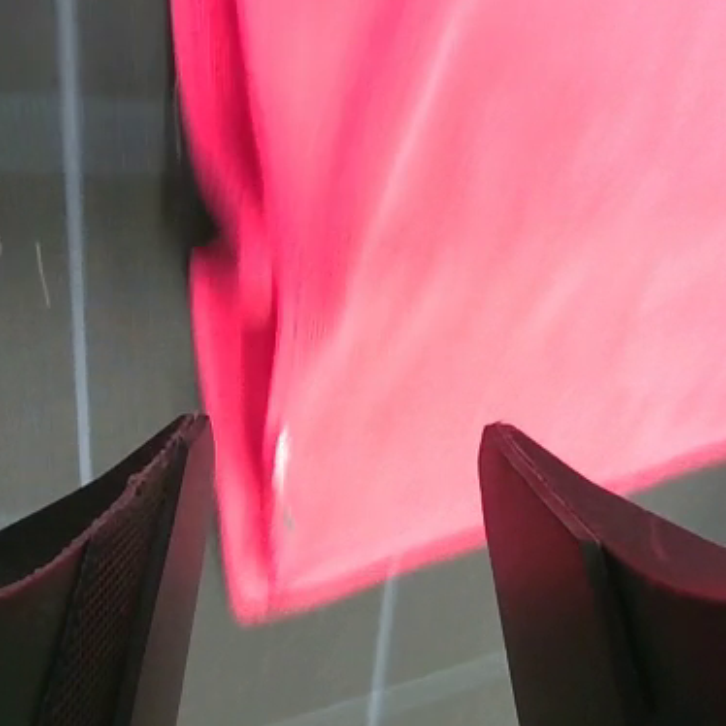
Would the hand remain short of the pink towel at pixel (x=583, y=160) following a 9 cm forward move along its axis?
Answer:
Yep
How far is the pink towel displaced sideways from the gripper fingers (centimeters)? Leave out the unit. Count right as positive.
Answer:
7.5
